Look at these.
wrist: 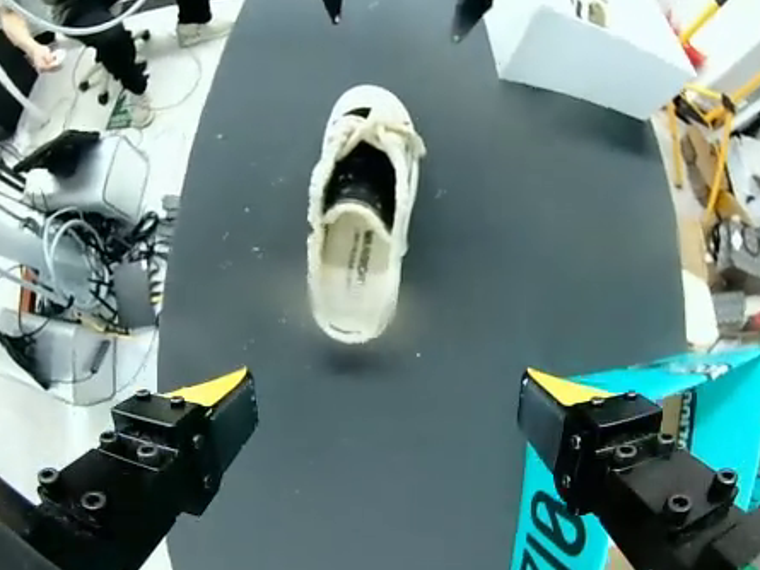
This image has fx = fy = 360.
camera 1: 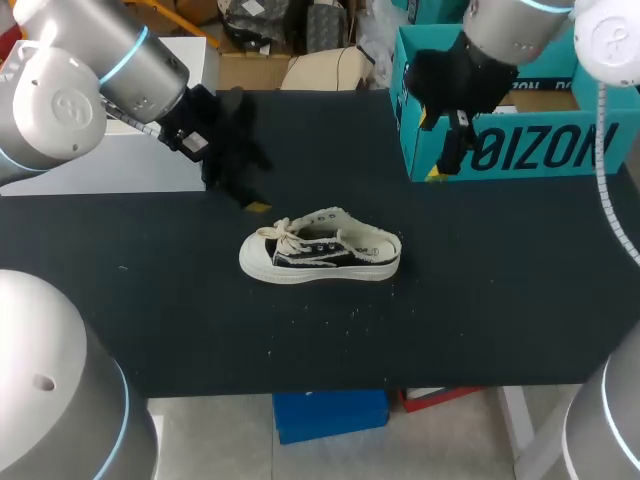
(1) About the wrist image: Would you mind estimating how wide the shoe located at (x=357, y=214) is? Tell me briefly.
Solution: The shoe located at (x=357, y=214) has a width of 8.4 centimeters.
